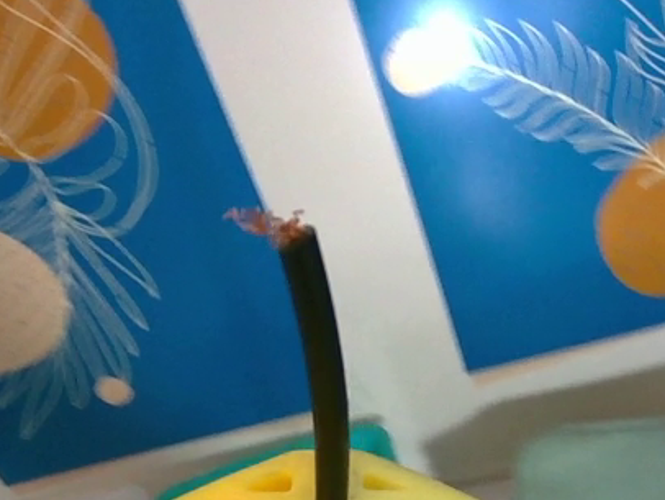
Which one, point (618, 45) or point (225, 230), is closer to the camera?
point (618, 45)

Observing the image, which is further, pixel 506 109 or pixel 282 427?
pixel 282 427

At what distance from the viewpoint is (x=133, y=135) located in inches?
21.28

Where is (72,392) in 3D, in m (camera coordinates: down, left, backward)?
(0.149, 0.272, -0.666)

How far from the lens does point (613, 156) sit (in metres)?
0.537

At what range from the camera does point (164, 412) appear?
2.210 ft

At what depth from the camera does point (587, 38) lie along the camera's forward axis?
0.496 metres

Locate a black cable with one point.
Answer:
(321,354)

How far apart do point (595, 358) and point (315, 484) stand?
24.02 inches

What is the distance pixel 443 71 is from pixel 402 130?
0.057m

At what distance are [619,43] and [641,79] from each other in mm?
35

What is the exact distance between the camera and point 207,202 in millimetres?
566

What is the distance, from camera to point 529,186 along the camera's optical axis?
551mm

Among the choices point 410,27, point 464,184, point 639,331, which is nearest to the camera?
point 410,27

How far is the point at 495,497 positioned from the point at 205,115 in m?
0.482

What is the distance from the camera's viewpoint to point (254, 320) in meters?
0.619

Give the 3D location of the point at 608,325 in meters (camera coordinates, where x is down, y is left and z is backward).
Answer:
(0.071, -0.261, -0.611)

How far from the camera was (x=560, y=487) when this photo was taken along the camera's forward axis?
53.5cm
